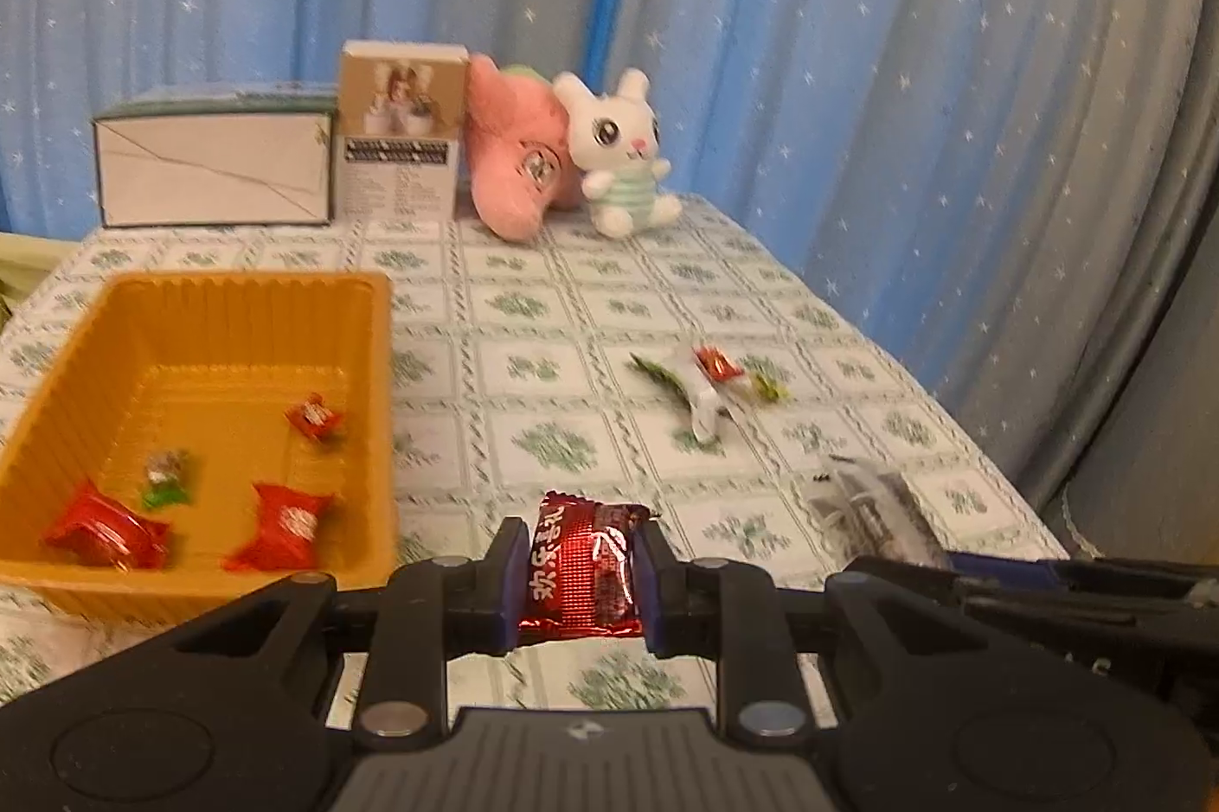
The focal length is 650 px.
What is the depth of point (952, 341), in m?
1.158
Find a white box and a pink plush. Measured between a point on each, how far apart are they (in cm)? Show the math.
White box: at (400, 101), depth ≈ 60.4 cm
Pink plush: at (516, 121), depth ≈ 66.9 cm
Gap across the image ≈ 11.4 cm
Depth gap = 66.9 − 60.4 = 6.5 cm
Distance = √(gap across the image² + depth gap²) = √(11.4² + 6.5²) = 13.1 cm
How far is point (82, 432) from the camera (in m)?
0.296
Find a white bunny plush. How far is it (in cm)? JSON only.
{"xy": [612, 132], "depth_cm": 66.0}
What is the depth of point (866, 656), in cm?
7.1
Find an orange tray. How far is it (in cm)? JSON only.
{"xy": [199, 363], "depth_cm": 41.0}
